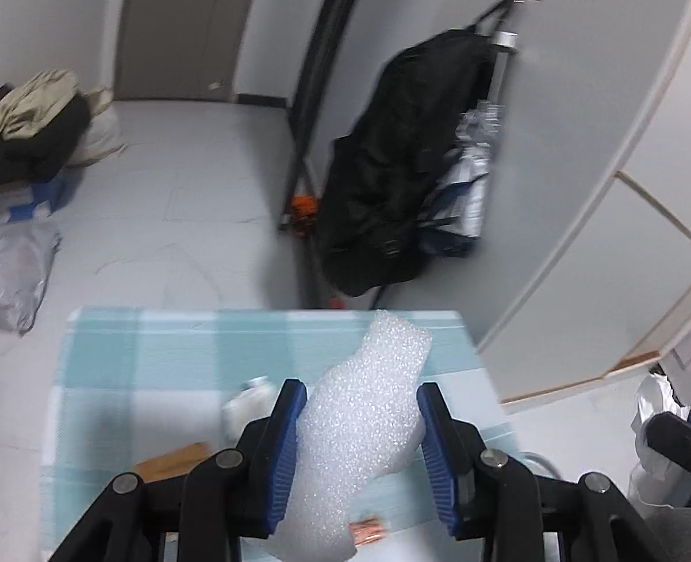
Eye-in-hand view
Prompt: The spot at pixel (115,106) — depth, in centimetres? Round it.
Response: 161 centimetres

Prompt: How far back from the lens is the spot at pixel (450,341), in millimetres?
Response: 378 millimetres

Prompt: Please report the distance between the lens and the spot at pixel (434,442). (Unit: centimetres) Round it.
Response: 8 centimetres

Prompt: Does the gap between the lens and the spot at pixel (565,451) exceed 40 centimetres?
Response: yes

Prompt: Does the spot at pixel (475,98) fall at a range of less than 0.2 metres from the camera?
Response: no

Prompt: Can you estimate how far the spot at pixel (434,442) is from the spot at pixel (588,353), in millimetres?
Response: 818 millimetres

